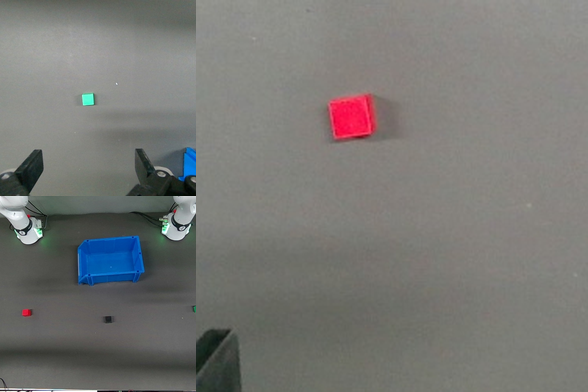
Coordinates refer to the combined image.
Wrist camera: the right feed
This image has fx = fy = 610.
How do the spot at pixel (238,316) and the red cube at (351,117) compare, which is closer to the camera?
The red cube at (351,117) is nearer.
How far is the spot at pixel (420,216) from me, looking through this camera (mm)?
The camera is 613 mm from the spot at pixel (420,216).
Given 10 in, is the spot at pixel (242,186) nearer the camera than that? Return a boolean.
false
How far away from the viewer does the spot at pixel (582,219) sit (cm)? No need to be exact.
The camera is 60 cm from the spot at pixel (582,219).
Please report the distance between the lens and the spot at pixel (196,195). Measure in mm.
634 mm from the camera.
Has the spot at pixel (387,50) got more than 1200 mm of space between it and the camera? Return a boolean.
false
